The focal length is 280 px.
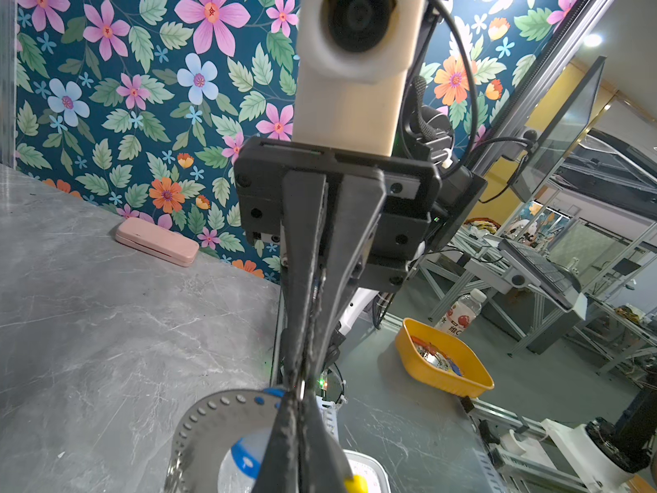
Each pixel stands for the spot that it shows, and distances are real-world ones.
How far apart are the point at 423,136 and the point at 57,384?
491mm

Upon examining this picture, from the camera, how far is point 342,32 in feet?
0.29

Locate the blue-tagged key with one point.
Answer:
[242,458]

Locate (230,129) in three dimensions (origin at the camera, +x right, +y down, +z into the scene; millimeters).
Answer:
(-230, -253, 618)

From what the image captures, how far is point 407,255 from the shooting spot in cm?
16.4

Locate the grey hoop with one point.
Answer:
(202,422)

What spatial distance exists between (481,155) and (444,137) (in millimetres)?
489

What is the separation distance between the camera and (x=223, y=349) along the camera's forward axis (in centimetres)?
48.3

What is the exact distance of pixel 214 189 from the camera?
2.212ft

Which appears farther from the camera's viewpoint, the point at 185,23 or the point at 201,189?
the point at 201,189

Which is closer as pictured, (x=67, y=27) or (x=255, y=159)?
(x=255, y=159)

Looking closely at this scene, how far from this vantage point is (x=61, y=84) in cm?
54.3

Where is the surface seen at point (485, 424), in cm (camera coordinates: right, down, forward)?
(35.9, 38.5, 67.4)

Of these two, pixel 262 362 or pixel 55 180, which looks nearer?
pixel 262 362

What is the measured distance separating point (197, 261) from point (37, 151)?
458mm

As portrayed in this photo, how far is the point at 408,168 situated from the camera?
0.14 meters

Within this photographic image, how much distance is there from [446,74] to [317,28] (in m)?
0.64

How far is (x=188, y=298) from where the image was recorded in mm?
531

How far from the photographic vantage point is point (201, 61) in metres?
0.56
